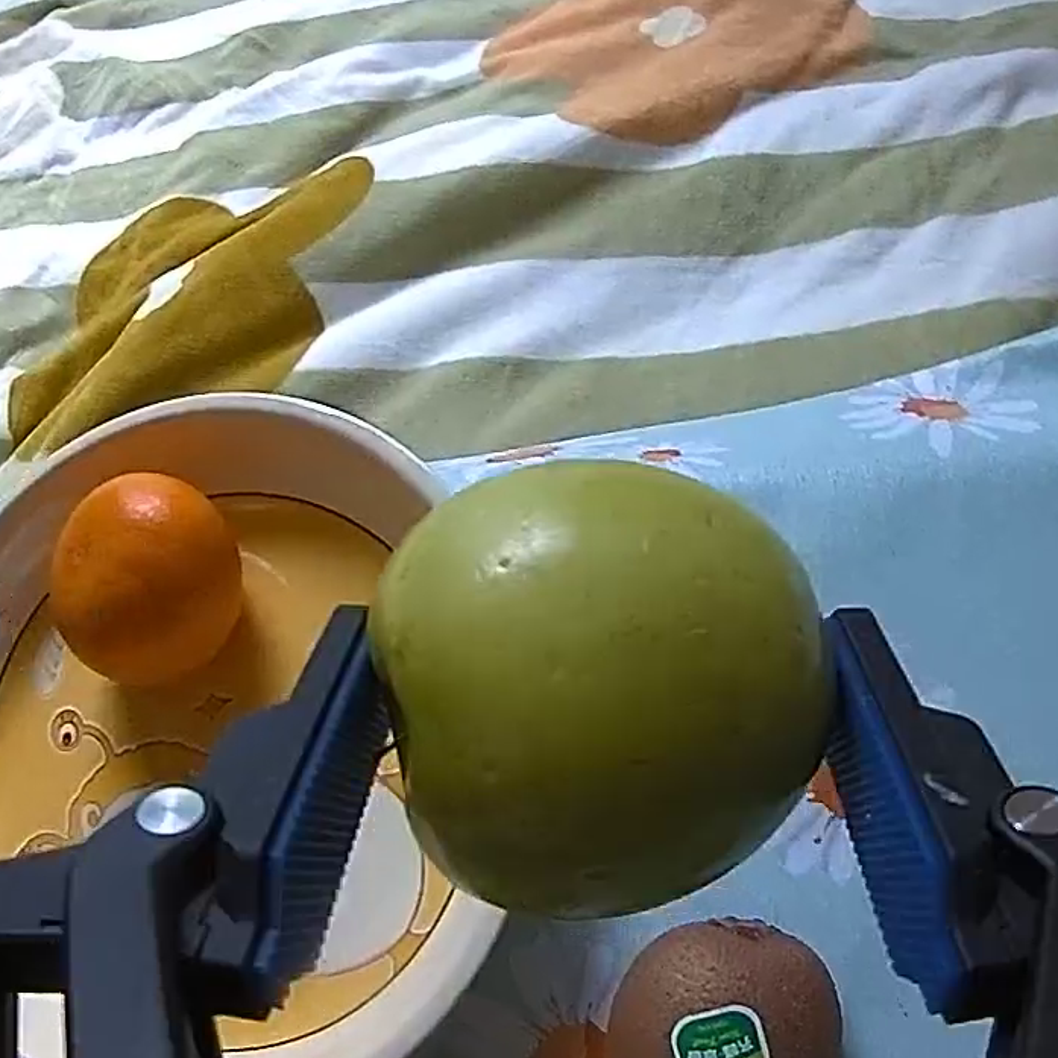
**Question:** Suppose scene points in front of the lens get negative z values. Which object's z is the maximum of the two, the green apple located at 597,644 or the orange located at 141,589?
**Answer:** The green apple.

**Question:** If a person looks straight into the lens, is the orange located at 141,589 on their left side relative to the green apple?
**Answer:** No.

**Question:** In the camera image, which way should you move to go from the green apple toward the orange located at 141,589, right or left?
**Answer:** Left.

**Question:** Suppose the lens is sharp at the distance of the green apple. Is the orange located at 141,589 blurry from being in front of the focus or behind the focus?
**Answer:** Behind the focus.

